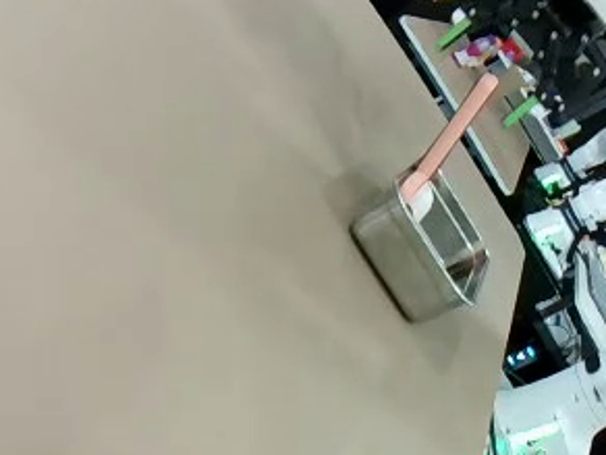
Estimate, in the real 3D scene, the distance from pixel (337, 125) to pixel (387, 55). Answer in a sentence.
It comes to 40.8 cm.
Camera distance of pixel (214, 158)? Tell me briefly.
About 51.0 cm.
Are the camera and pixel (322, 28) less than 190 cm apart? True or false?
true
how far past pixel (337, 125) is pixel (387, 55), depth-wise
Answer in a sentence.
It's 36.4 cm farther away.
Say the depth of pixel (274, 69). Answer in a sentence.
It's roughly 69.1 cm from the lens.
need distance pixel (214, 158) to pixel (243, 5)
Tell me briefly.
Around 26.9 cm.
